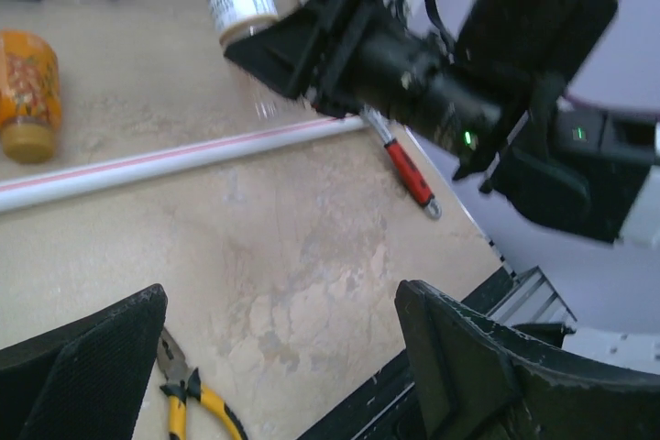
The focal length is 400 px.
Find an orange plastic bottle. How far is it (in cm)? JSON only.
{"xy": [18, 60], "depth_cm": 35.1}
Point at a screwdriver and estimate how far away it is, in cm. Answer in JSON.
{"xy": [412, 178], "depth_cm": 57.7}
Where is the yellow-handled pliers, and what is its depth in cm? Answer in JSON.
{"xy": [182, 385], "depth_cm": 33.0}
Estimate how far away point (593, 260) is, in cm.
56.2
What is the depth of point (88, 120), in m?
0.420
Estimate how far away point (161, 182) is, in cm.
42.3
